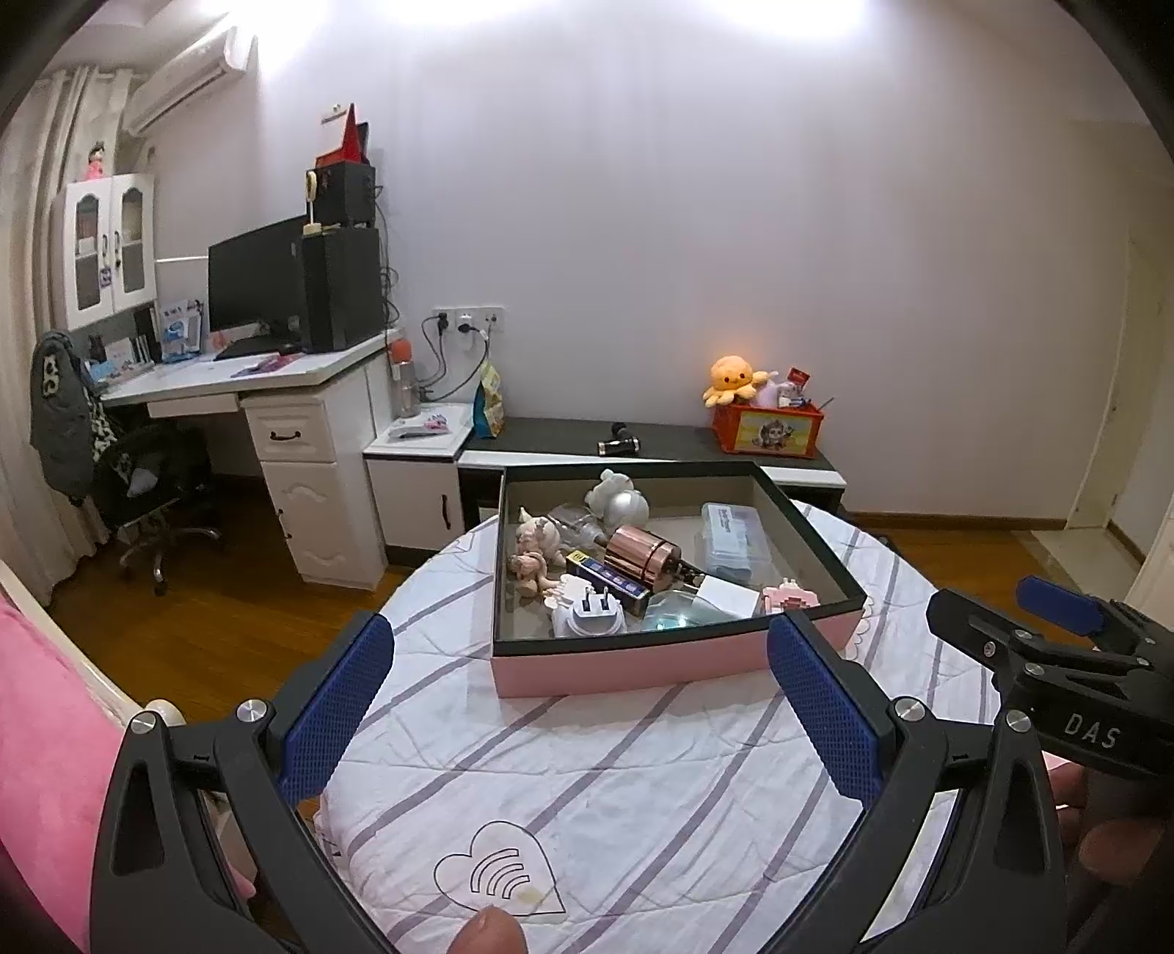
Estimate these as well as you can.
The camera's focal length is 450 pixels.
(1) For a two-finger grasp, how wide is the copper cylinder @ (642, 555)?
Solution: About 3.9 centimeters.
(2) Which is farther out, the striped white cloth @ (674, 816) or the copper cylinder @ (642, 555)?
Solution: The copper cylinder.
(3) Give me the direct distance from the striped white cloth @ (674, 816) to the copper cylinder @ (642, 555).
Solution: About 20.5 centimeters.
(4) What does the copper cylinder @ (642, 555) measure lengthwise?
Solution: About 5.8 centimeters.
